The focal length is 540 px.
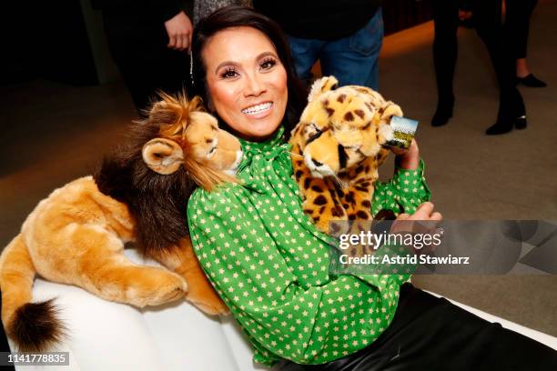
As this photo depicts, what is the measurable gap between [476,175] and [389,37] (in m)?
3.56

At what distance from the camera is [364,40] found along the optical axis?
83.5 inches

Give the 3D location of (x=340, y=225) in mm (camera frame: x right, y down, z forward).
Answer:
(125, 82, 1079)

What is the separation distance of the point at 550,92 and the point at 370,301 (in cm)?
341

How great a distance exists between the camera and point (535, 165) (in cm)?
303

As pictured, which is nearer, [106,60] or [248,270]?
[248,270]

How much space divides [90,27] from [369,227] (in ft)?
18.8

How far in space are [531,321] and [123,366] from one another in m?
1.61

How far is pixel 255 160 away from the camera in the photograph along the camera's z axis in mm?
1195

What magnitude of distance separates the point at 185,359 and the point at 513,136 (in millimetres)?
2858

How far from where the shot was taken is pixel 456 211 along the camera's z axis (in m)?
2.73

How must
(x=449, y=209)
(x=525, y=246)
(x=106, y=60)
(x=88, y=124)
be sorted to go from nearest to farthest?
1. (x=525, y=246)
2. (x=449, y=209)
3. (x=88, y=124)
4. (x=106, y=60)

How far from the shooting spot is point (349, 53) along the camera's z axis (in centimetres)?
213

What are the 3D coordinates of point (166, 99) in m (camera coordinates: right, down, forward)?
(-0.24, -0.18, 1.14)

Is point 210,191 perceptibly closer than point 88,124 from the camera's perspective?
Yes

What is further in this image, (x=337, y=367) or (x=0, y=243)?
(x=0, y=243)

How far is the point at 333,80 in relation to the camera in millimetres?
1092

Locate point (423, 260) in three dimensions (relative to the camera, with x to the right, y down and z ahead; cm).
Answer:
(36, 18, 132)

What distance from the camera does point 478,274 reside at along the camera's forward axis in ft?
7.75

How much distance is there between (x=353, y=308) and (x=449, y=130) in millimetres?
2771

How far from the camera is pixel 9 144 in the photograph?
185 inches

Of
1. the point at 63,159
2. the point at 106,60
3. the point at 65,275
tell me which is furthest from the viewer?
the point at 106,60

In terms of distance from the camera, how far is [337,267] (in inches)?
45.2
